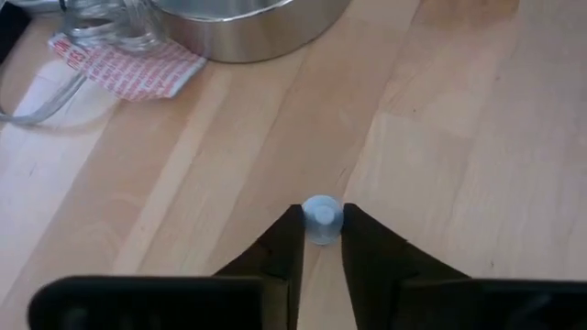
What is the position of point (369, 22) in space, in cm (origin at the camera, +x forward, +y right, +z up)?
(16.6, 4.1, 8.2)

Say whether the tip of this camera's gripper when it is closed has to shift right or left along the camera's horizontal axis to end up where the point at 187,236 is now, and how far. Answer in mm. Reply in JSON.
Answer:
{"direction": "left", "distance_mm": 65}

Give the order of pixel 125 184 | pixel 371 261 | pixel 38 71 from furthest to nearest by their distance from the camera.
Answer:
pixel 38 71, pixel 125 184, pixel 371 261

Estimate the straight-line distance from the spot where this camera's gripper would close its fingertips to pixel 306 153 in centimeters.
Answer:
5.0

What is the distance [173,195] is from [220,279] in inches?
5.23

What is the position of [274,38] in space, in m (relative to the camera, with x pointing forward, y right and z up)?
(0.156, -0.011, 0.068)

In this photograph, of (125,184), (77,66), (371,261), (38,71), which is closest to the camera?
(371,261)

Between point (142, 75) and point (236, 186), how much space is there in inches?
2.95

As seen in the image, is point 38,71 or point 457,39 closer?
point 457,39

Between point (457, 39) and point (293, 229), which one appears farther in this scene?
point (457, 39)

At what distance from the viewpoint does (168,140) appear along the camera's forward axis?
165mm

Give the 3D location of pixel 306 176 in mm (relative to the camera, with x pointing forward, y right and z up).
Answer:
(148, 5, -4)

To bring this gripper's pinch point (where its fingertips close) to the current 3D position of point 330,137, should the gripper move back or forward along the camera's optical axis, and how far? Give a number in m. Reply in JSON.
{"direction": "forward", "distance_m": 0.042}

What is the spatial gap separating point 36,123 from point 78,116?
0.095ft

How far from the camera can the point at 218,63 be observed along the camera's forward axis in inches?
6.85

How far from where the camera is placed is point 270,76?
0.546 feet

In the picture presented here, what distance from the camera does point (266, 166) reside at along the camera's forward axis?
15.3cm

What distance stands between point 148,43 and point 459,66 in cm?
15.7

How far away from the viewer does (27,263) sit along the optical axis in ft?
0.521

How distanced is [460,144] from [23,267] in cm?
23.6

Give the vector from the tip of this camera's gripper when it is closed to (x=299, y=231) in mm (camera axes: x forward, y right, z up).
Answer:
(-27, -9, 2)

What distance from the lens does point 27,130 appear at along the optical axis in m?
0.182

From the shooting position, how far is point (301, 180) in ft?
0.487

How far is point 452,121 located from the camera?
0.145m

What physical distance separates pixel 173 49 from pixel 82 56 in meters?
0.043

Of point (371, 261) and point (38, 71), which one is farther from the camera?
point (38, 71)

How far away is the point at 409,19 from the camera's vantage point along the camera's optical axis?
6.42 inches
